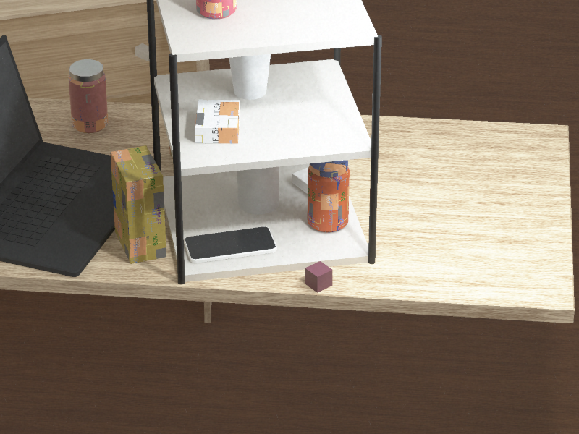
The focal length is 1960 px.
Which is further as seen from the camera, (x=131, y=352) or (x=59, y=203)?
(x=131, y=352)

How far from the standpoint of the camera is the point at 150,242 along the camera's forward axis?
3.254 metres

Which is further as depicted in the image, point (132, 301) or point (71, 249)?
point (132, 301)

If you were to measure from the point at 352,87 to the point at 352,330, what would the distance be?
3.712ft

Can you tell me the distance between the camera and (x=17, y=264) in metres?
3.259

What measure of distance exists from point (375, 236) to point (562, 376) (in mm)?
1324

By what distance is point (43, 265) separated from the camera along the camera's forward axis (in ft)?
10.637

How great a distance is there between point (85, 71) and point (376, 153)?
0.671 metres

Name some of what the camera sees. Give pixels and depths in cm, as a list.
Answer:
- block (318, 276): 318.1 cm
- box (218, 121): 316.1 cm

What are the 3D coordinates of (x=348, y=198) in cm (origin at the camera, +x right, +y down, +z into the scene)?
(9.9, -3.1, 330.4)

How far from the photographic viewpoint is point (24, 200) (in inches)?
133.95

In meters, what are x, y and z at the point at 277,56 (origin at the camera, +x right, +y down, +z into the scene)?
(-0.034, -0.462, 5.655)

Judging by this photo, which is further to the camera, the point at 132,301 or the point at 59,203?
the point at 132,301

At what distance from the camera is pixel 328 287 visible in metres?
3.209

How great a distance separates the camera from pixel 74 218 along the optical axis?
3356 mm

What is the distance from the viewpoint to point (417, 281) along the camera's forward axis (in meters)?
3.223

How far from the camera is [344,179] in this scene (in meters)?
3.264

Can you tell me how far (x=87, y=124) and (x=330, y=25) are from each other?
0.699 meters
